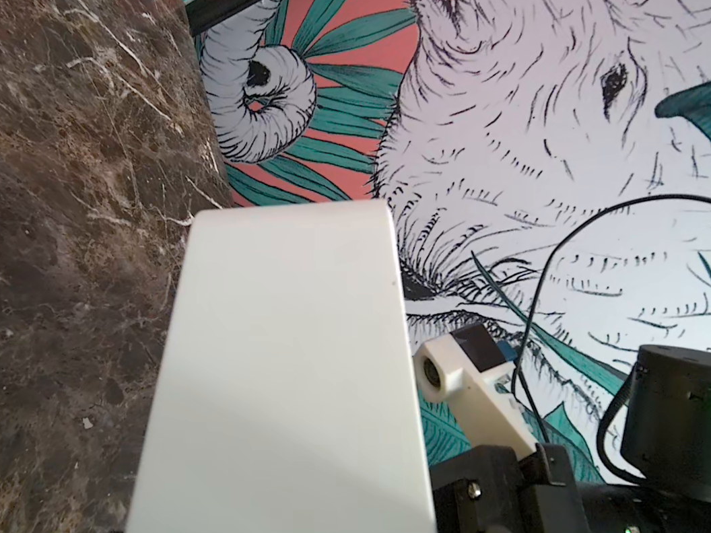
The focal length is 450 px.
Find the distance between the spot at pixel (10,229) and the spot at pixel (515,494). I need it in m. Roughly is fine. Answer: 0.29 m
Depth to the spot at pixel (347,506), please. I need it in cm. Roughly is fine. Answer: 7 cm
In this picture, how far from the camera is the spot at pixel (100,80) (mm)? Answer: 374 mm
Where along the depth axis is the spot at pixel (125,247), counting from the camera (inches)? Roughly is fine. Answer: 13 in
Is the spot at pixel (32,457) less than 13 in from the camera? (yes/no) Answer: yes
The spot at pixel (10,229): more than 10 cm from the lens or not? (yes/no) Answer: yes
